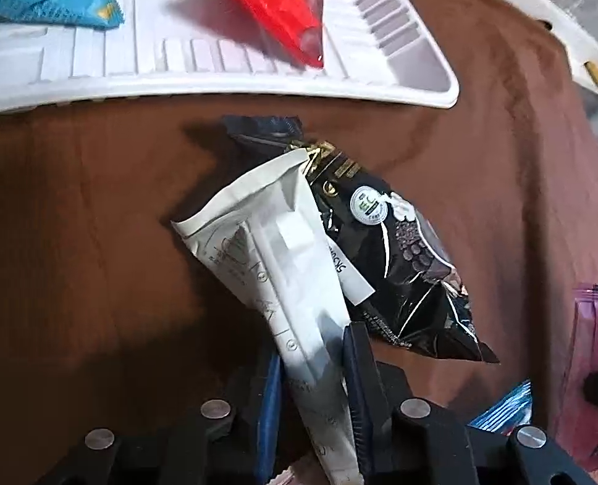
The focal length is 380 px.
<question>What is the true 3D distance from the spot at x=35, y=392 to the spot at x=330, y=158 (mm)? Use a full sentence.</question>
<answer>As the crow flies, the spot at x=35, y=392 to the spot at x=330, y=158 is 151 millimeters.</answer>
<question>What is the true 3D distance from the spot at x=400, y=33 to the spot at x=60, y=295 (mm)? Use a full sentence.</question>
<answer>As the crow flies, the spot at x=400, y=33 to the spot at x=60, y=295 is 245 millimeters.</answer>
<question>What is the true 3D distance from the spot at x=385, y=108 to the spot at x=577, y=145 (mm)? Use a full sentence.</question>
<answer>As the crow flies, the spot at x=385, y=108 to the spot at x=577, y=145 is 300 millimeters.</answer>
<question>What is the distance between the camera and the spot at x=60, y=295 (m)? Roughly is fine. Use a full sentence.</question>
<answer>The depth of the spot at x=60, y=295 is 0.13 meters.</answer>
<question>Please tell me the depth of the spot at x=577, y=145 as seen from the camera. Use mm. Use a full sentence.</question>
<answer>From the lens, the spot at x=577, y=145 is about 354 millimeters away.</answer>
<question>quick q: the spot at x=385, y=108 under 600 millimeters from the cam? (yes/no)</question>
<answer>Yes</answer>
